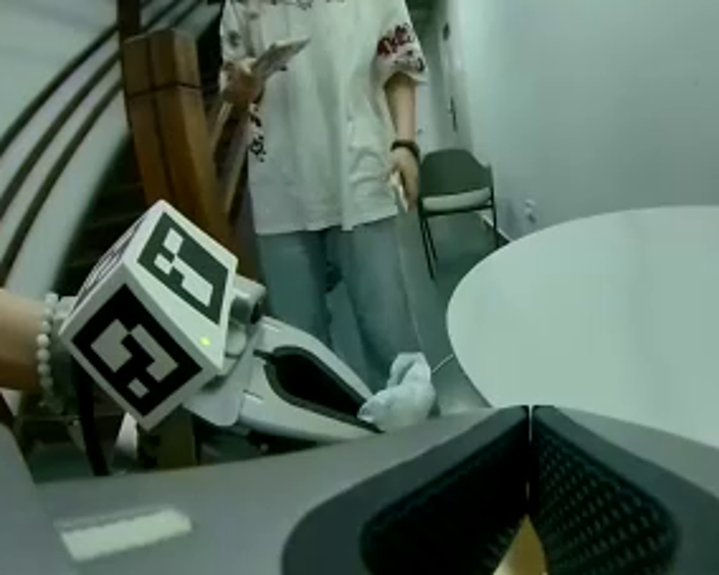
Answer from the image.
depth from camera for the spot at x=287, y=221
0.85 m

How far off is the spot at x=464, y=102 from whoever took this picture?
2.58 m

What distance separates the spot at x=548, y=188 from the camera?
1.44 m

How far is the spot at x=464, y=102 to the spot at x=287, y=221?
2.29 m

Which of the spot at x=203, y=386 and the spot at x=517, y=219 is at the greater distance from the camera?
the spot at x=517, y=219

